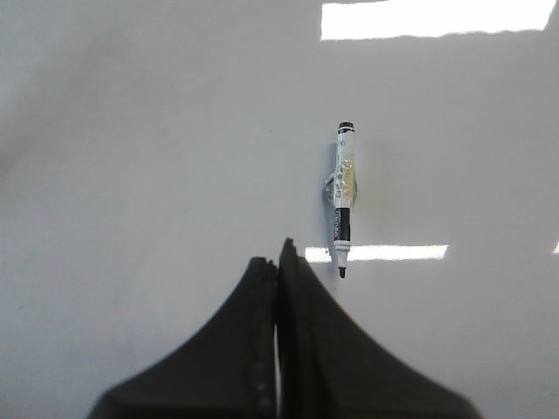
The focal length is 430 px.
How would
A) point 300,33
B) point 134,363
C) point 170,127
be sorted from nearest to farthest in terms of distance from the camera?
point 134,363
point 170,127
point 300,33

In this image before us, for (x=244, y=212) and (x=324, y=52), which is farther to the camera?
(x=324, y=52)

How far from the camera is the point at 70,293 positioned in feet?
1.186

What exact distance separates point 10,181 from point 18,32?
0.150 meters

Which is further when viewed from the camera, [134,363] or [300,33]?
[300,33]

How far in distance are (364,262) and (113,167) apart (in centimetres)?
24.0

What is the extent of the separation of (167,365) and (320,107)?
1.187 feet

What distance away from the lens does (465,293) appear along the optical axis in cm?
36.8

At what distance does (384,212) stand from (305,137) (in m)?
0.100

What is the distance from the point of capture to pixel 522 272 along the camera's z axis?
37.4cm

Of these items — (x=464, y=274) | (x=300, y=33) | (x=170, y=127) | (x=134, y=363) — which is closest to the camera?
(x=134, y=363)

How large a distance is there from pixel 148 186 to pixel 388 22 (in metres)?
0.283

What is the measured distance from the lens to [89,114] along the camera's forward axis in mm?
401

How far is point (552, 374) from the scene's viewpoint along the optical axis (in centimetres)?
35.4

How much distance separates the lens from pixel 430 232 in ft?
1.250

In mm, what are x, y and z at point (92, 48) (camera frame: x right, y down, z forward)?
(-182, -137, 417)

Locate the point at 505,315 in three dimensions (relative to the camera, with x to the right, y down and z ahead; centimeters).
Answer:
(19.0, 10.6, 36.5)

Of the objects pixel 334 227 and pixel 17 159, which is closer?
pixel 334 227

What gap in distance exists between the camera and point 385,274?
37.1 cm

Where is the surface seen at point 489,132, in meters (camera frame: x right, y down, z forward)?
(0.196, -0.054, 0.405)

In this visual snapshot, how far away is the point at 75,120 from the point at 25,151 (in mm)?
51

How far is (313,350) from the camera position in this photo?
0.075 meters

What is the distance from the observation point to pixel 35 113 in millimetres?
399
